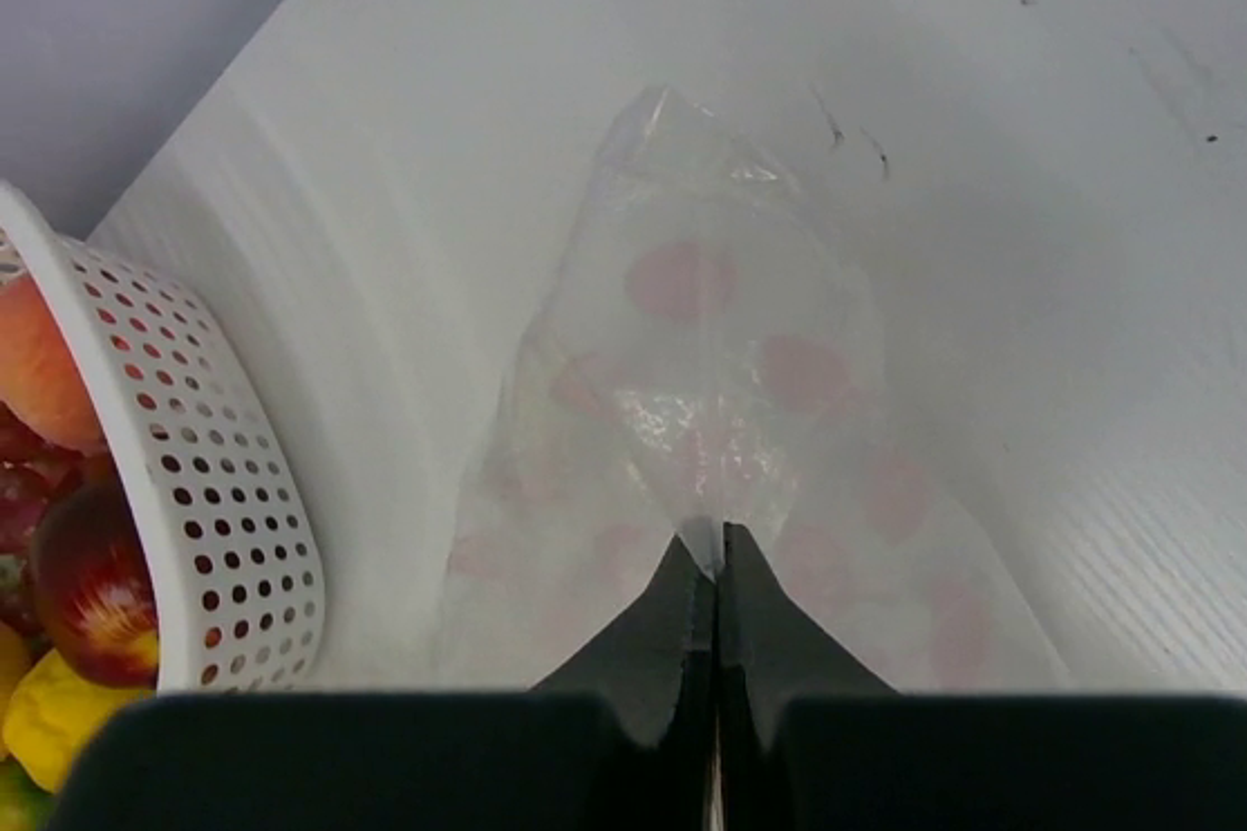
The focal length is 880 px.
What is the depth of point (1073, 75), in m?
0.25
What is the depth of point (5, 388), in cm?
31.6
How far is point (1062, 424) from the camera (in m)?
0.25
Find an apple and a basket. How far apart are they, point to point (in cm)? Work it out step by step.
Apple: at (97, 610), depth ~ 27.8 cm
Basket: at (211, 489), depth ~ 28.9 cm
Offset across the image ~ 4.9 cm
Depth offset = 28.9 - 27.8 = 1.1 cm
Total distance = sqrt(offset across the image**2 + depth offset**2) = sqrt(4.9**2 + 1.1**2) = 5.0 cm
